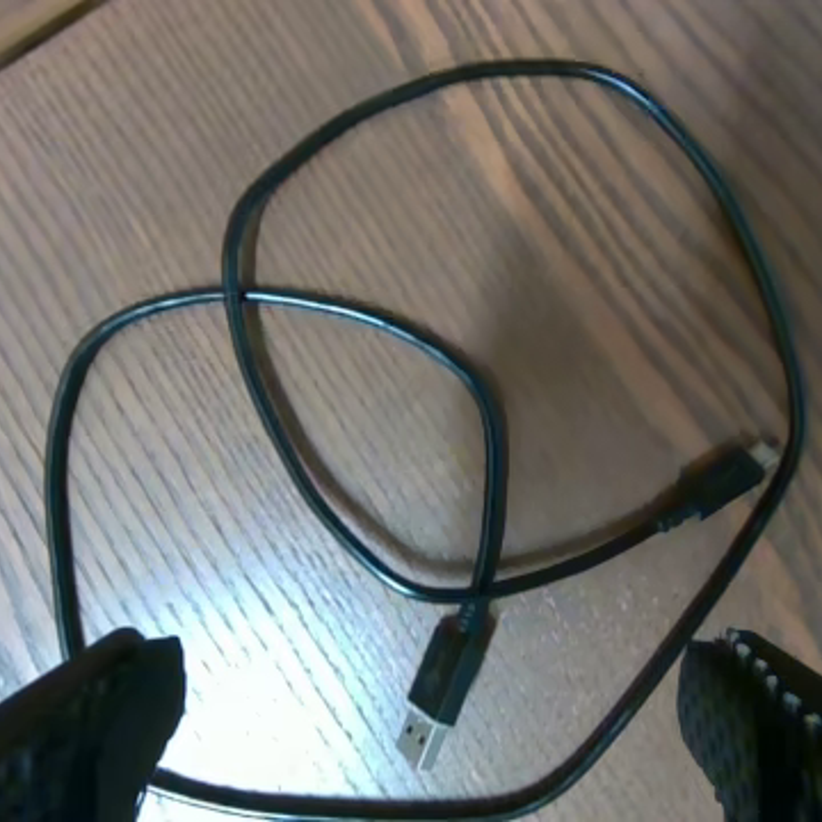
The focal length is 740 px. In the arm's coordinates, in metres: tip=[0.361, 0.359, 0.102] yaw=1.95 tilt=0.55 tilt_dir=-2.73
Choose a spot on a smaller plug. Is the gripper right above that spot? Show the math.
Smaller plug: at (731, 478)
Spot straight below the gripper: (437, 572)
Offset right in the picture ≈ 0.079 m
Offset up in the picture ≈ 0.026 m
Picture right, in the arm's axes = (cos(yaw), sin(yaw)) = (cos(1.95), sin(1.95)) = (-0.370, 0.929)
Picture up, in the arm's axes = (-sin(yaw), cos(yaw)) = (-0.929, -0.370)
Move = offset right × picture right + offset up × picture up = 0.079 × (-0.370, 0.929) + 0.026 × (-0.929, -0.370) = (-0.053, 0.064) m
Goal = tip + move = (0.361, 0.359) + (-0.053, 0.064) = (0.308, 0.423) m
Length of the move = √((-0.053)² + 0.064²) = 0.083 m
Lined up (within 0.02 m)? 0.083 ≥ 0.02, so no
